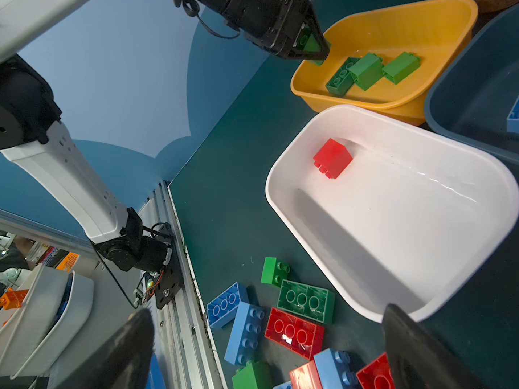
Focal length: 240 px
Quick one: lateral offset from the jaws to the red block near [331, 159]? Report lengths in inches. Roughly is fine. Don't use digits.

four inches right

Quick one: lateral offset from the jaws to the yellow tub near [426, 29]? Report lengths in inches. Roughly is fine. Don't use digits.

nine inches right

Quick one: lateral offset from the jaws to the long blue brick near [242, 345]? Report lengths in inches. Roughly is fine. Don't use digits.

one inch left

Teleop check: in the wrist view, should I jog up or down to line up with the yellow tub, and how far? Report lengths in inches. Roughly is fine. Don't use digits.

four inches up

